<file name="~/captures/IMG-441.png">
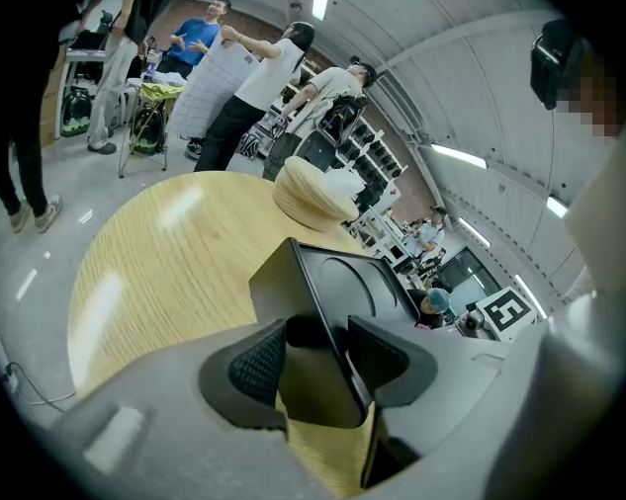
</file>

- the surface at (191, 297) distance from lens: 11.5 cm.
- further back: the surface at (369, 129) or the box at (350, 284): The surface at (369, 129).
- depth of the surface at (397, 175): 321.6 cm.
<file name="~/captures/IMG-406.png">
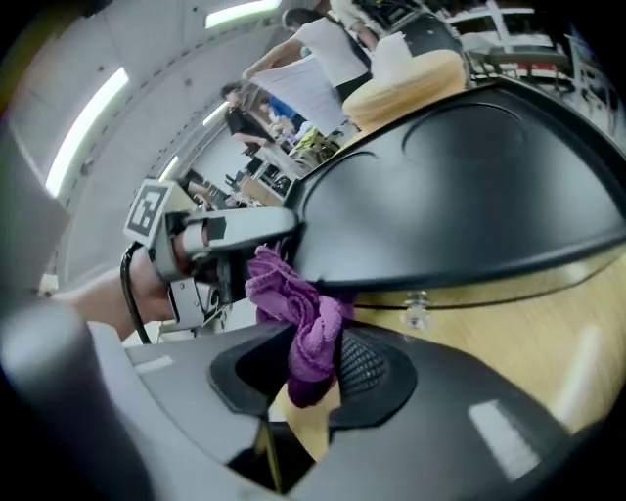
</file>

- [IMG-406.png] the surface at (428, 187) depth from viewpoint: 7.8 cm.
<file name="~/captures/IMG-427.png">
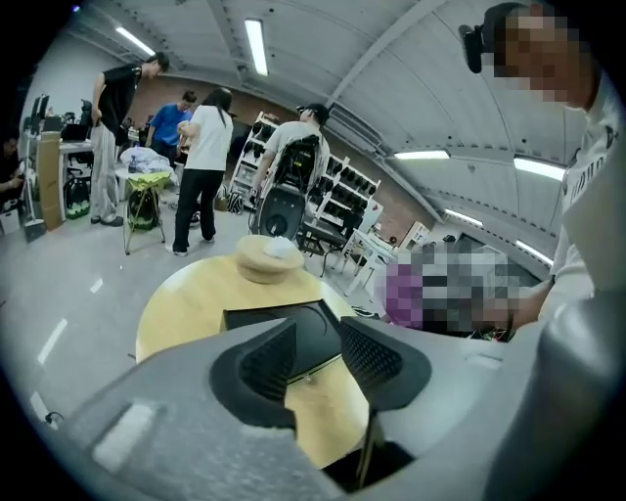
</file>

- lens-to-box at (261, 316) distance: 27.2 cm.
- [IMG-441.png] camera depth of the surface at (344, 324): 10.0 cm.
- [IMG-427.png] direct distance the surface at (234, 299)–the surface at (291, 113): 446.1 cm.
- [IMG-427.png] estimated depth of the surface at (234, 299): 35.4 cm.
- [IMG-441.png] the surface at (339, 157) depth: 293.4 cm.
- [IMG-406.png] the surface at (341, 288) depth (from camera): 9.9 cm.
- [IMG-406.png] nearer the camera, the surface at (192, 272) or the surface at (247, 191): The surface at (192, 272).
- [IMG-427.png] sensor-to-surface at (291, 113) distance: 293.9 cm.
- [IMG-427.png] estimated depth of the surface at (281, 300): 43.3 cm.
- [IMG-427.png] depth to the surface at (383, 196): 446.1 cm.
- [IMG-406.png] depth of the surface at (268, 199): 245.2 cm.
